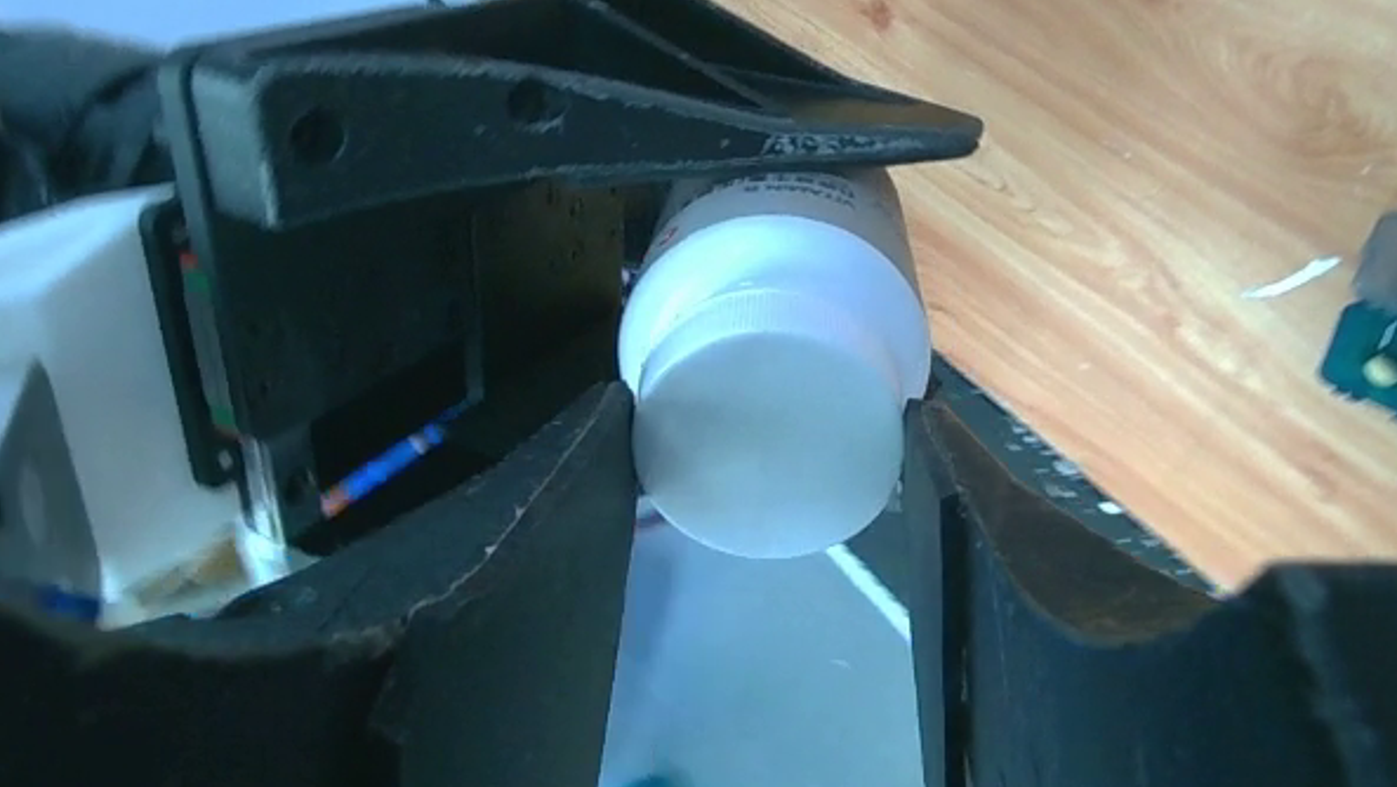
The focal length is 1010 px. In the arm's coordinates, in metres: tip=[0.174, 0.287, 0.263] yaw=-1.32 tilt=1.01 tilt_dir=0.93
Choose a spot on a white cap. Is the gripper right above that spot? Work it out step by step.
White cap: at (766, 420)
Going straight down, the gripper lands at: (769, 408)
Gap right in the image: about 0.008 m
Gap up in the image: about 0.002 m
Image right, in the arm's axes = (cos(yaw), sin(yaw)) = (cos(-1.32), sin(-1.32)) = (0.248, -0.969)
Image up, in the arm's axes = (-sin(yaw), cos(yaw)) = (0.969, 0.248)
Move = gap right * image right + gap up * image up = 0.008 * (0.248, -0.969) + 0.002 * (0.969, 0.248) = (0.004, -0.007) m
New position = tip + move = (0.174, 0.287) + (0.004, -0.007) = (0.178, 0.280) m
Length of the move = sqrt(0.004^2 + (-0.007)^2) = 0.008 m
Lined up (within 0.02 m)? 0.008 < 0.02, so yes
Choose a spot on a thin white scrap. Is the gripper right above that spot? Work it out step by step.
Thin white scrap: at (1322, 267)
Going straight down, the gripper lands at: (769, 408)
Gap right in the image: about -0.009 m (measured parallel to the ground, though from here the point appears right of the landing spot)
Gap up in the image: about -0.005 m (measured parallel to the ground, though from here the point appears above the landing spot)
Image right, in the arm's axes = (cos(yaw), sin(yaw)) = (cos(-1.32), sin(-1.32)) = (0.248, -0.969)
Image up, in the arm's axes = (-sin(yaw), cos(yaw)) = (0.969, 0.248)
Move = gap right * image right + gap up * image up = -0.009 * (0.248, -0.969) + (-0.005) * (0.969, 0.248) = (-0.007, 0.007) m
New position = tip + move = (0.174, 0.287) + (-0.007, 0.007) = (0.167, 0.294) m
Length of the move = sqrt((-0.007)^2 + 0.007^2) = 0.010 m
Lined up (within 0.02 m)? 0.010 < 0.02, so yes
